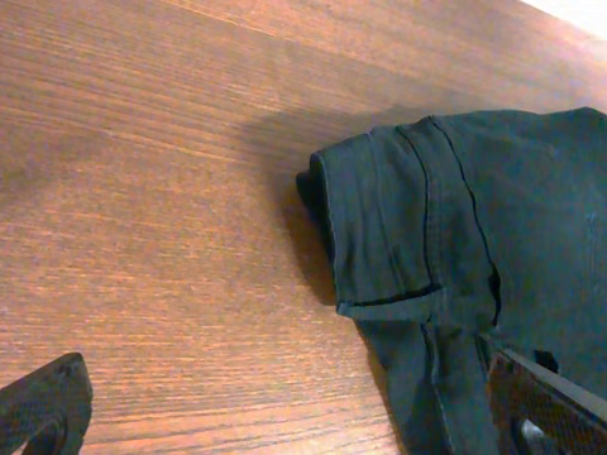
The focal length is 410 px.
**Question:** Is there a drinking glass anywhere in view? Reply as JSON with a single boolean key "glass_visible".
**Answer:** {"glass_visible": false}

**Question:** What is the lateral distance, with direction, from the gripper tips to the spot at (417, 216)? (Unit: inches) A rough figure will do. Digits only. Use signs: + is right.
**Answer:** +3

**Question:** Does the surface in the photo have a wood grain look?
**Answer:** Yes, it has a brown wood grain look.

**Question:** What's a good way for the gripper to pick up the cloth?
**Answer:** Pinch a raised fold and lift gently.

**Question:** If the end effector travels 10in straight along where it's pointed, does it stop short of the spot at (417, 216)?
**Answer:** no

